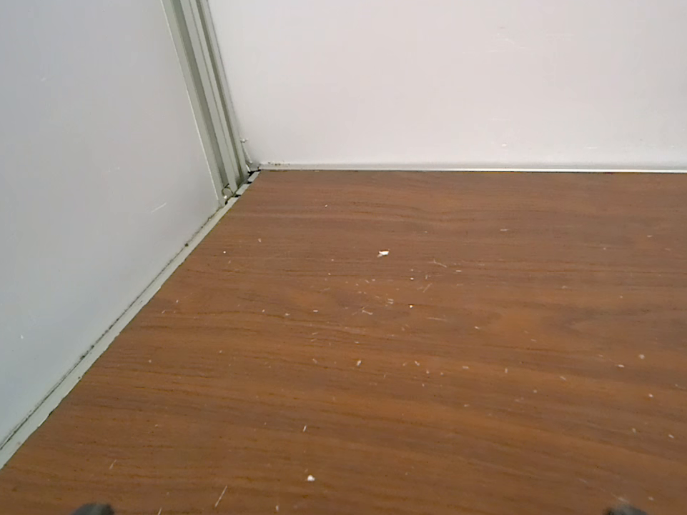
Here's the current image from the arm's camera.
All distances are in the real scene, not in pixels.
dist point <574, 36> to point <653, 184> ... 13.4 centimeters
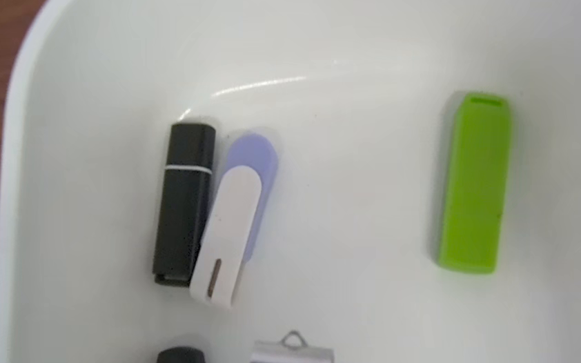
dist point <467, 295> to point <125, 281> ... 12.0 centimeters
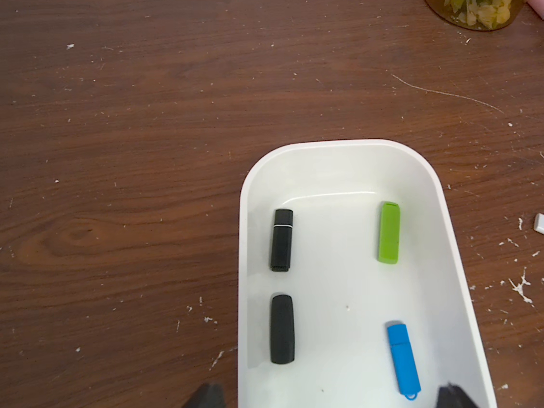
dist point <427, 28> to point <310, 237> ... 32.4 centimeters
